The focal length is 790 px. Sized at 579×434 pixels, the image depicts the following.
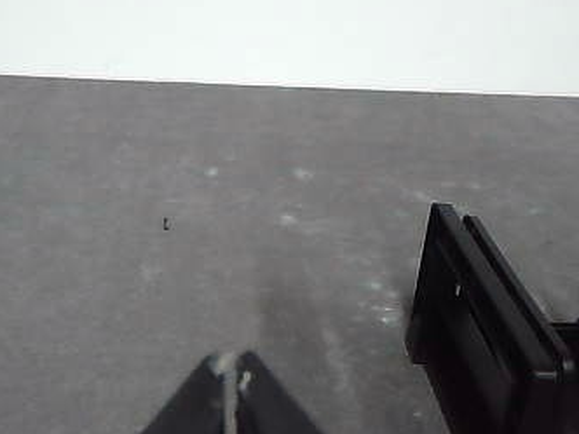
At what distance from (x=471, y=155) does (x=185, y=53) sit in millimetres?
281

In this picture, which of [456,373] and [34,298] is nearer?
[456,373]

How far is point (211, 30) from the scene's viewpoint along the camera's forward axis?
723 mm

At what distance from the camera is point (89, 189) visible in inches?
20.51

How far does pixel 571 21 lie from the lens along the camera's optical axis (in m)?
0.746

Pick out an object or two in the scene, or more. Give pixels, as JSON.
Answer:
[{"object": "rack", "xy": [567, 415]}]

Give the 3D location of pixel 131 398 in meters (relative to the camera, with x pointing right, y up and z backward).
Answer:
(-0.068, -0.078, -0.339)

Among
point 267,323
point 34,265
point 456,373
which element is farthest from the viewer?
point 34,265

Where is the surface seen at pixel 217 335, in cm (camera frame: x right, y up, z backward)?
(-3.5, -5.8, -38.5)

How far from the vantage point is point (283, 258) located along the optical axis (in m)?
0.458

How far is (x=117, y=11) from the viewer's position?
0.709 meters

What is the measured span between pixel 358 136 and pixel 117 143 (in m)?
0.193

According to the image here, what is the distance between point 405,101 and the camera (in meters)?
0.734

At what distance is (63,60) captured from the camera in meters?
0.725

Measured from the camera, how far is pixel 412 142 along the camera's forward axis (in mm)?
643

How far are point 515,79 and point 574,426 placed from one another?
1.599ft

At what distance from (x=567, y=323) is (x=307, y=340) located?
0.456 ft

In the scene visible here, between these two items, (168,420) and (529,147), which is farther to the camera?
(529,147)
